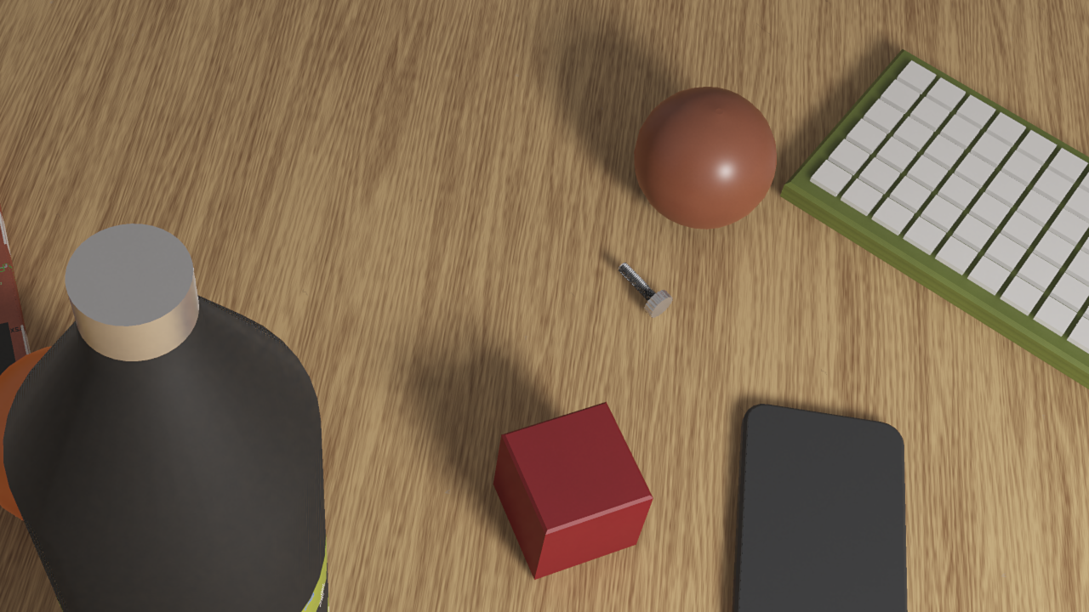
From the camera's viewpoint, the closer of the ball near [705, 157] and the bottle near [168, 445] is the bottle.
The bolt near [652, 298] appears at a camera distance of 73.5 cm.
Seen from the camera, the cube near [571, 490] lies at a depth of 63.2 cm.
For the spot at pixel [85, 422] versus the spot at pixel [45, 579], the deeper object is the spot at pixel [45, 579].
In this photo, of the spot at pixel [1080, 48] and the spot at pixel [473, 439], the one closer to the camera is the spot at pixel [473, 439].
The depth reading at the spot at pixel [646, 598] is 66.2 cm.
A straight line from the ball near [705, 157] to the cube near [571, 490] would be 18.7 cm long.
